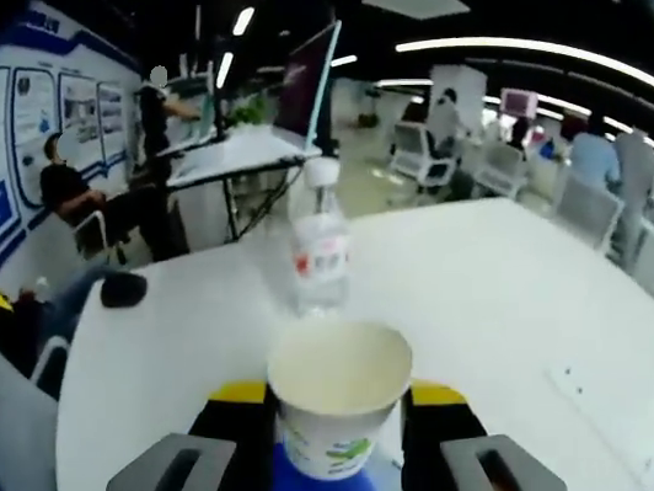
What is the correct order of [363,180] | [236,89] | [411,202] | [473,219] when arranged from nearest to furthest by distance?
[473,219] < [411,202] < [363,180] < [236,89]

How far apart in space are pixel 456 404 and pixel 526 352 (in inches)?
10.50

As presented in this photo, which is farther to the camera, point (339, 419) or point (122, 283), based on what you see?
point (122, 283)

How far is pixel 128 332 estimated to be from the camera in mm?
262

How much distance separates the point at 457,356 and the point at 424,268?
17.2 cm

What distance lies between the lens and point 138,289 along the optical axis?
0.318 meters

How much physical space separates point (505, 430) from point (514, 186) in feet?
8.330

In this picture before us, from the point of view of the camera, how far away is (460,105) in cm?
385.6

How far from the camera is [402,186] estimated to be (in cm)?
321.2

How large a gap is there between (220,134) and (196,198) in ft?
1.594

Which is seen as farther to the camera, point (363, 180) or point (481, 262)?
point (363, 180)

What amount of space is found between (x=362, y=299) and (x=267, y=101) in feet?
16.535

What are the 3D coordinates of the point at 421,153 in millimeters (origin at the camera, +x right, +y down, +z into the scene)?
(830, -839, 2134)

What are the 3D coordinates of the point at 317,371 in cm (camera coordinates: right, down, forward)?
(-0.4, 4.8, 9.3)

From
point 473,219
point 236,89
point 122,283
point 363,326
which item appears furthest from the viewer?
point 236,89

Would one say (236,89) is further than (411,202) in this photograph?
Yes

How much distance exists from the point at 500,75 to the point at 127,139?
21.845 feet

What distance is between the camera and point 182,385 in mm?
210

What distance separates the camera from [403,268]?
0.394 m

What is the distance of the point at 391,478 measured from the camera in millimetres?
133

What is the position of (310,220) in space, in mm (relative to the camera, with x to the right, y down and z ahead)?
(-16, -23, 245)

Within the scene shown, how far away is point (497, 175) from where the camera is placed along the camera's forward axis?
2.130m

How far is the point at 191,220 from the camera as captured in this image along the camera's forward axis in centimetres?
160.9
